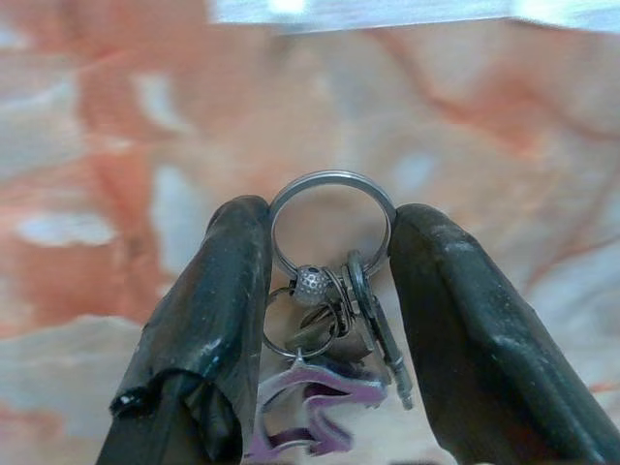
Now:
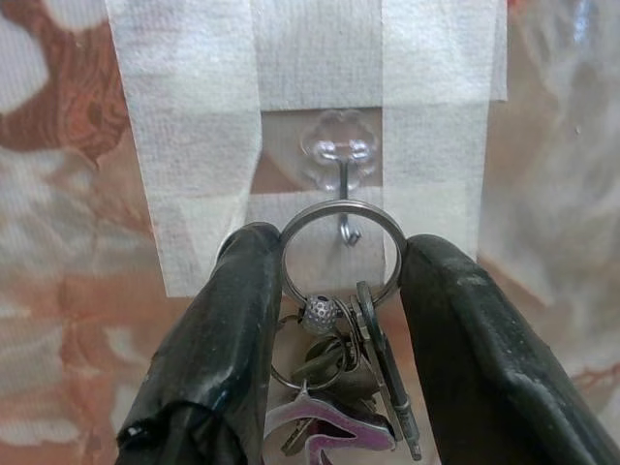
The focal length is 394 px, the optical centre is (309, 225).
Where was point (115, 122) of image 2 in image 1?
out of view
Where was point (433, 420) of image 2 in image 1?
on the gripper
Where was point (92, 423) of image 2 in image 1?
[120, 231]
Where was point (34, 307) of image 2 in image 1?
[26, 40]
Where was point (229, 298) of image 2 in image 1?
on the gripper
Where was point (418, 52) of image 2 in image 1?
out of view
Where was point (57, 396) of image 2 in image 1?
[74, 188]
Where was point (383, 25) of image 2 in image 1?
out of view
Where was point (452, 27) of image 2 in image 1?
out of view
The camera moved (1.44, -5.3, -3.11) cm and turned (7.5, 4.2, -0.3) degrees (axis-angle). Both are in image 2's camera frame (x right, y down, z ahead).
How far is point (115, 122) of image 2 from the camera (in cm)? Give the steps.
Match in image 1: out of view, so can't triangulate
Estimated depth ≈ 10.0 cm
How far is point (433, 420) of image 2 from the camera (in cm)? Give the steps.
Match in image 1: it moves with the camera, so can't triangulate
Estimated depth ≈ 7.7 cm
